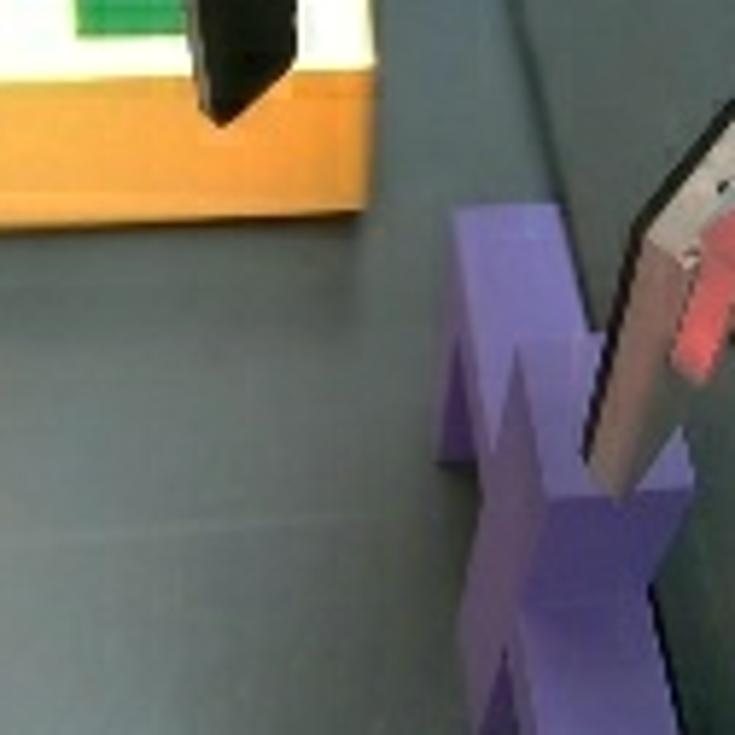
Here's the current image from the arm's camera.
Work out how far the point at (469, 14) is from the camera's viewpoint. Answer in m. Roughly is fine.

Around 0.41 m.

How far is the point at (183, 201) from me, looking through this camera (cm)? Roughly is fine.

It's 33 cm away.

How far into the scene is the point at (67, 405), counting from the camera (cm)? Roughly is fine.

Roughly 30 cm from the viewpoint.

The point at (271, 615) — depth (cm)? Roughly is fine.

27 cm.

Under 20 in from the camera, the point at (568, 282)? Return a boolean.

True

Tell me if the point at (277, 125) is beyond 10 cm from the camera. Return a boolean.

True

